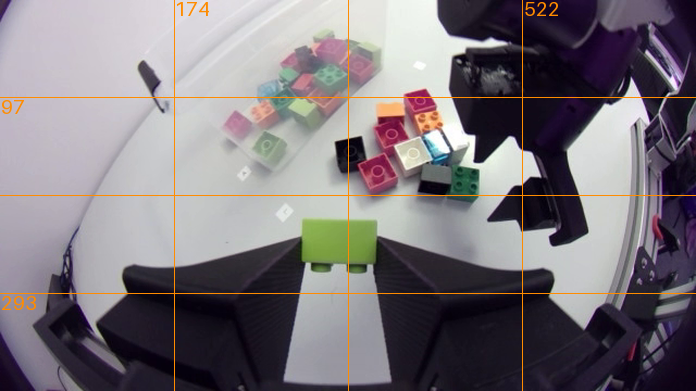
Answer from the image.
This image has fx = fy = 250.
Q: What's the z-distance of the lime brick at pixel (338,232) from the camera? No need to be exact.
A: 10 centimeters
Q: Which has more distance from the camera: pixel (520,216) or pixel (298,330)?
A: pixel (298,330)
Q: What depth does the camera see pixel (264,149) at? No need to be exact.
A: 25 centimeters
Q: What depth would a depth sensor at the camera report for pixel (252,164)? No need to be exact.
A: 31 centimeters
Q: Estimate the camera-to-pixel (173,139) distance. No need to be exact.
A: 38 centimeters
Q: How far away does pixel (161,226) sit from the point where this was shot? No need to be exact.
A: 31 centimeters
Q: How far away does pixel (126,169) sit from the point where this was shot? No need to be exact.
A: 39 centimeters
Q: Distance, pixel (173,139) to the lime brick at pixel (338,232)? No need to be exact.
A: 42 centimeters
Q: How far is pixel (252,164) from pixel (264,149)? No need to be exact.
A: 7 centimeters
